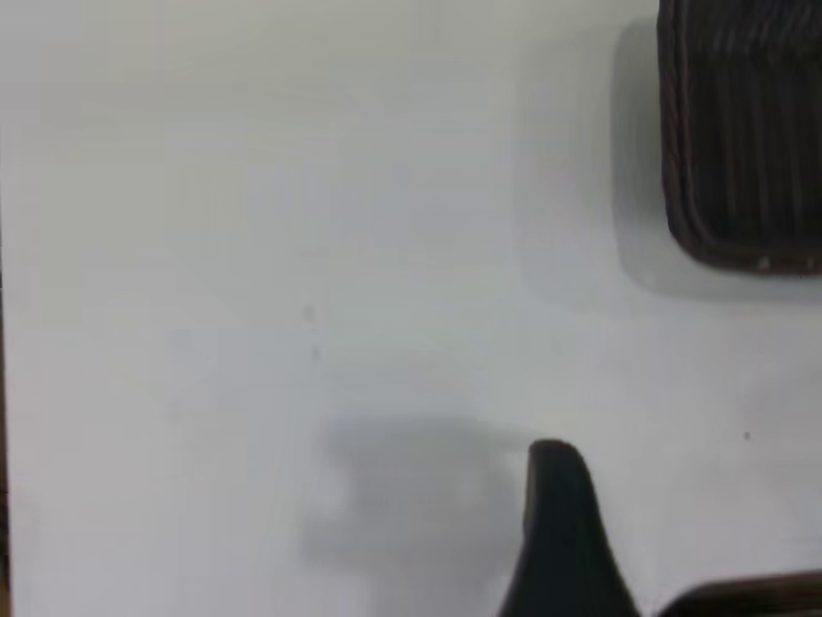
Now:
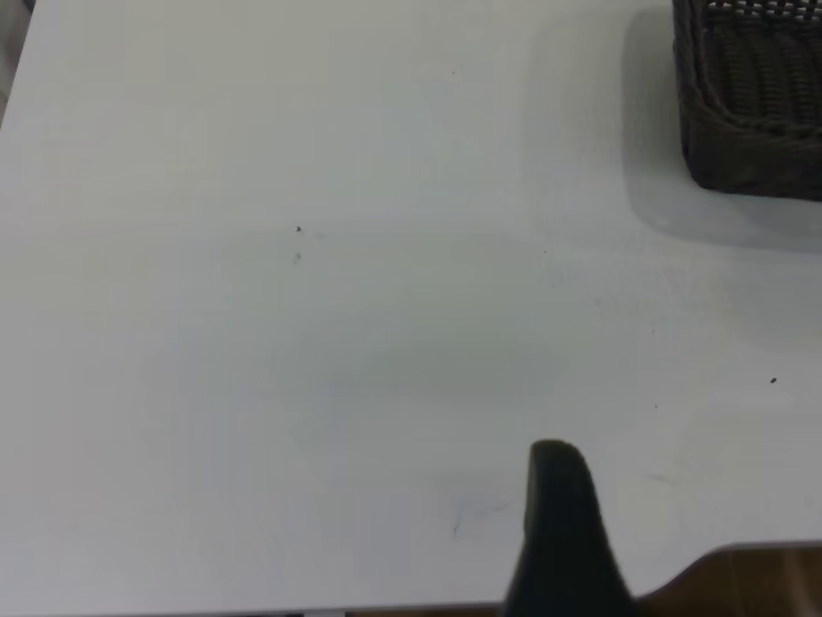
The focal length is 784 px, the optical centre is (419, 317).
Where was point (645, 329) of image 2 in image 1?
[634, 392]
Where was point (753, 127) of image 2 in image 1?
[733, 250]
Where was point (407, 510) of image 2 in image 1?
[437, 575]
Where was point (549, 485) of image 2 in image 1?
on the gripper
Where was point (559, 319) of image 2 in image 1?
[557, 388]
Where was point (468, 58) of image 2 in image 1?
[454, 100]
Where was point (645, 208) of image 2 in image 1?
[633, 266]
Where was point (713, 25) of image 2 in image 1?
[703, 51]
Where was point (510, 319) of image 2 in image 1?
[513, 391]
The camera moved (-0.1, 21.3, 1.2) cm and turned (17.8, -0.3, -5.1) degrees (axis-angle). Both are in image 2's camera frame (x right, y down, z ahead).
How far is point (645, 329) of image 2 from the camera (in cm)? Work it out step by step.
Same point in image 1: (634, 392)
Lens distortion: small
With the camera's turn undone = (634, 392) rotated by (-17.8, 0.3, 5.1) degrees = (638, 676)
Disparity in y = 676 - 329 = 347 px
Pixels from centre = 676 - 317 = 359 px
Depth = (focal length * move down - pixels from centre * move ahead) / disparity = (784 * 21.3 - 359 * 1.2) / 347 = (16699.2 - 430.8) / 347 = 16268.4 / 347 = 46.9 cm
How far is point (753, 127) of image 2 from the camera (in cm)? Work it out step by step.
Same point in image 1: (733, 250)
Lens distortion: small
With the camera's turn undone = (733, 250) rotated by (-17.8, 0.3, 5.1) degrees = (740, 526)
Disparity in y = 526 - 127 = 399 px
Pixels from centre = 526 - 317 = 209 px
Depth = (focal length * move down - pixels from centre * move ahead) / disparity = (784 * 21.3 - 209 * 1.2) / 399 = (16699.2 - 250.8) / 399 = 16448.4 / 399 = 41.2 cm
